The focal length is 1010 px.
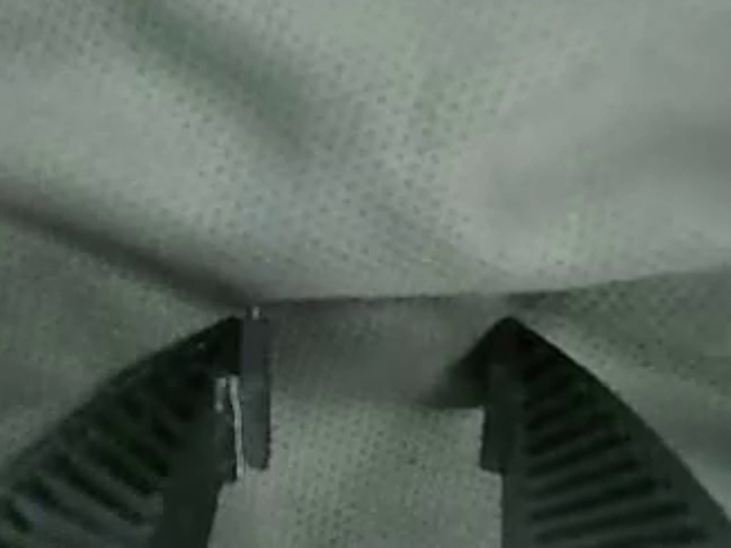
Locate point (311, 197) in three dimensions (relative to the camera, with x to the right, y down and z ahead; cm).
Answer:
(-0.6, -0.9, 11.7)

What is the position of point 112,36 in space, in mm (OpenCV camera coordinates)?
(-29, -27, 112)

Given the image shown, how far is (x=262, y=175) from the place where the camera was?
11.6cm

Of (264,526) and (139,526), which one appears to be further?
(264,526)

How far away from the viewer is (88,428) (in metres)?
0.102

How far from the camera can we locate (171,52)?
0.369ft

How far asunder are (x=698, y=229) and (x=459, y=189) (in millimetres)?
33

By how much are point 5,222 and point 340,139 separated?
41mm

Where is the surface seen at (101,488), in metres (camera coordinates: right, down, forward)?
(-0.025, 0.020, 0.096)

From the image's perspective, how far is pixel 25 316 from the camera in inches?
4.78

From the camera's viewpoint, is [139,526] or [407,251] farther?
[407,251]

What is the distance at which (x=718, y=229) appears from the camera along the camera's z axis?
0.424 feet

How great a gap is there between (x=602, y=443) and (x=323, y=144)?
4.4 centimetres

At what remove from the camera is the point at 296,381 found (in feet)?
0.441

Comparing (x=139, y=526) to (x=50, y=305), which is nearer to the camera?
(x=139, y=526)

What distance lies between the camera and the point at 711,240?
12.9 centimetres

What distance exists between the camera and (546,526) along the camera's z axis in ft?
0.312

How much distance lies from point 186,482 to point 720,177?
0.250 feet

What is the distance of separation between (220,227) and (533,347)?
0.131 feet

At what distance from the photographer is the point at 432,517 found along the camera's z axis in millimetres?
146

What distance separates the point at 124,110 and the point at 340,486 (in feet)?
0.197
